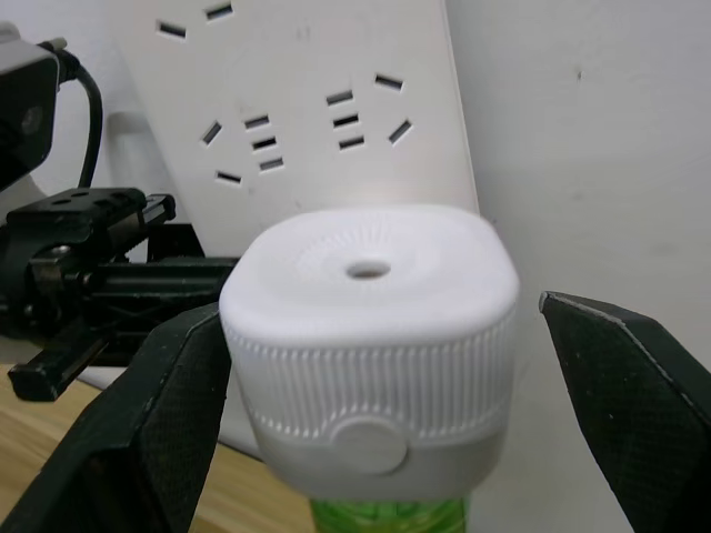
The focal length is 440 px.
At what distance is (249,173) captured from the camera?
0.130 metres

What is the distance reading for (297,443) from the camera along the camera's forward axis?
0.258 feet

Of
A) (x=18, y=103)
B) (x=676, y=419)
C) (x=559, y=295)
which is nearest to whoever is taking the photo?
(x=676, y=419)

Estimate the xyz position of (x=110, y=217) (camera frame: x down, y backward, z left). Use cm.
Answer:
(-1.7, -13.6, 7.8)

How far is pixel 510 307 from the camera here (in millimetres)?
80

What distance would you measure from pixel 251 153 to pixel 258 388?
7.6 cm

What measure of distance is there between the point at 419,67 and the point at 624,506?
103 mm

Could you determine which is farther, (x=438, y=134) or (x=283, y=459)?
(x=438, y=134)

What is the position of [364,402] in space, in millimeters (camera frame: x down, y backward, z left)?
(22, -73, -1)

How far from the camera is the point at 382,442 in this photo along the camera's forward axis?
0.255ft

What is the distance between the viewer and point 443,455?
0.080 metres

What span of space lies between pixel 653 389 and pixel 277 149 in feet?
0.342

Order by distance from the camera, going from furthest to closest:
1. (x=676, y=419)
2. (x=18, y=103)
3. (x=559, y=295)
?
1. (x=18, y=103)
2. (x=559, y=295)
3. (x=676, y=419)

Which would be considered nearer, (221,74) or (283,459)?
(283,459)

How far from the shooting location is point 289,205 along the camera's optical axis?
13.1 cm

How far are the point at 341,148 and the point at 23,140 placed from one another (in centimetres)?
9.6

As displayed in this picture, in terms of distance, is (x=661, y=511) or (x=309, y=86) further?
(x=309, y=86)

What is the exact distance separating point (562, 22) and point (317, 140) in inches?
3.44

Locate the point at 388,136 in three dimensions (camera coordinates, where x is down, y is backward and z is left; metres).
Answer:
(-0.036, -0.118, -0.009)

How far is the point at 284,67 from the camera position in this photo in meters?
0.113

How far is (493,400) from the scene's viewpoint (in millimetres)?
79

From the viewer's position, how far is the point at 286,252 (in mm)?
99
